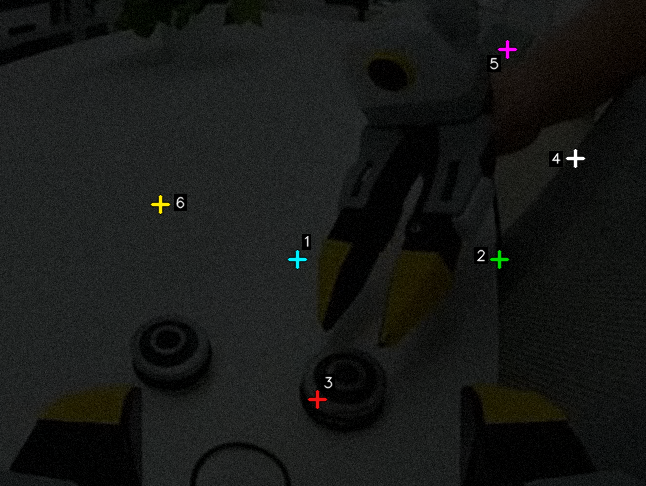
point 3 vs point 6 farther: Point 6
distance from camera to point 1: 11.4 inches
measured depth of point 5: 39.1 inches
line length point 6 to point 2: 11.3 inches
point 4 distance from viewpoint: 11.3 inches
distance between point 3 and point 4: 10.7 inches
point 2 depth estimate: 12.6 inches
